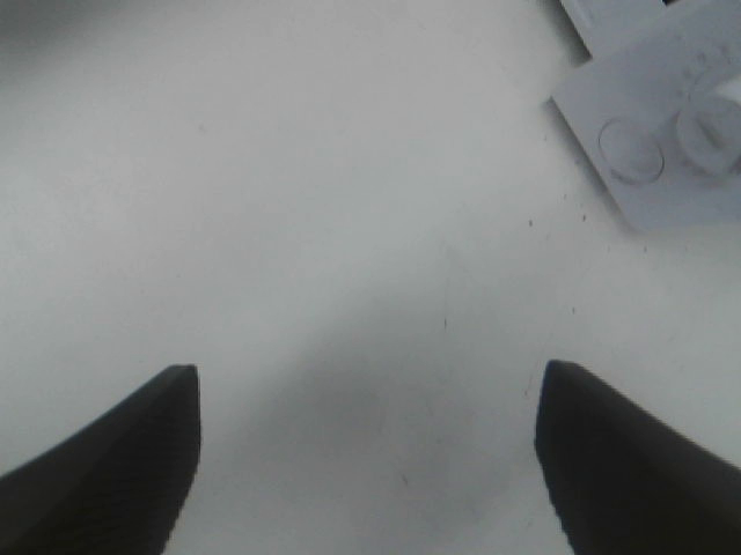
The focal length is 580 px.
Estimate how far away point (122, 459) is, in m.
0.08
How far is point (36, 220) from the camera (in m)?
0.26
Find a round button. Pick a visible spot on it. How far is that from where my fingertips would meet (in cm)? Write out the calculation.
Where the fingertips would meet: pixel (371, 404), depth ≈ 12.0 cm
Round button: pixel (631, 150), depth ≈ 28.8 cm
Forward = object depth - fingertip depth = 28.8 - 12.0 = 16.8 cm
Right of the fingertips ≈ 12.9 cm
Down from the fingertips ≈ -8.3 cm
Total distance = sqrt(forward^2 + right^2 + down^2) = sqrt(16.8^2 + 12.9^2 + (-8.3)^2) = 22.7 cm
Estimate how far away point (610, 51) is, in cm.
26.3
